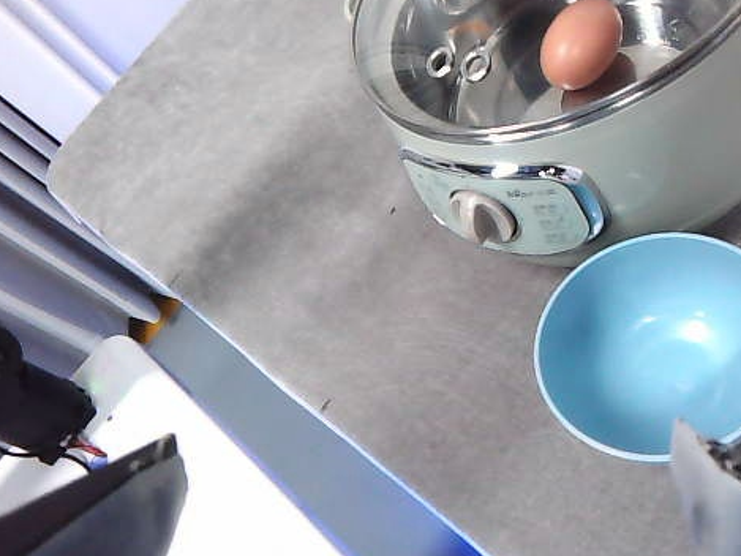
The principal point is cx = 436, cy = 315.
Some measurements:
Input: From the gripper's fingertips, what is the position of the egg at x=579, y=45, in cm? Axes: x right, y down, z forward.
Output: (8.2, -18.2, 27.8)
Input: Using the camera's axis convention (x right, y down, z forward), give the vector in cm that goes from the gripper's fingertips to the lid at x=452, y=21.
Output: (1.0, -21.0, 31.4)
